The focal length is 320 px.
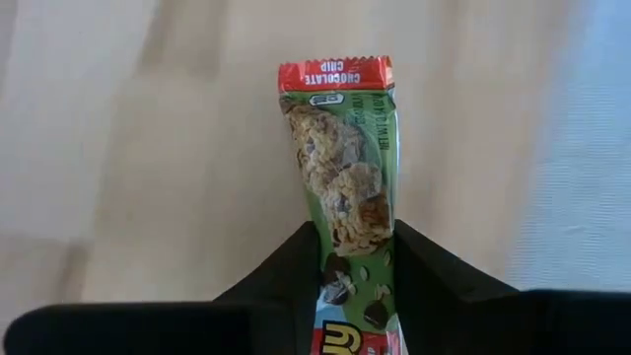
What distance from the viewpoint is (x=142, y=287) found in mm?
121

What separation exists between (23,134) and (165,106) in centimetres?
5.7

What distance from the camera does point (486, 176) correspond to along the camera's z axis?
0.122 m

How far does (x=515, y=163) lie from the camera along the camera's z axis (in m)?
0.122

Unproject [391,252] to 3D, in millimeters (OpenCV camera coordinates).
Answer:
(19, 21, 88)

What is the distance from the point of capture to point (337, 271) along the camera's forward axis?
9.0 centimetres

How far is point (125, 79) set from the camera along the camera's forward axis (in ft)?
0.405

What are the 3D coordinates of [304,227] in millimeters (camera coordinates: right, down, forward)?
(-5, 15, 97)

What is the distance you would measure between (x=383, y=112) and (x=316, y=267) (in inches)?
1.88

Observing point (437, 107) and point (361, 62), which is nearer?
point (361, 62)

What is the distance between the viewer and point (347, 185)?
0.301ft

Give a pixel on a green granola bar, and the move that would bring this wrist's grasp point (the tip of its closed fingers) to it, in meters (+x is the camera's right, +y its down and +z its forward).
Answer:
(344, 187), offset (-0.004, -0.015, -0.017)

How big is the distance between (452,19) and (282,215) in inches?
3.98

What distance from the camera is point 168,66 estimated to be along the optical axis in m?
0.123

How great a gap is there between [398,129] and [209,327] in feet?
0.339

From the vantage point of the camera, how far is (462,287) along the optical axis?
0.061 m

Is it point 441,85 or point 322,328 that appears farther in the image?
point 441,85
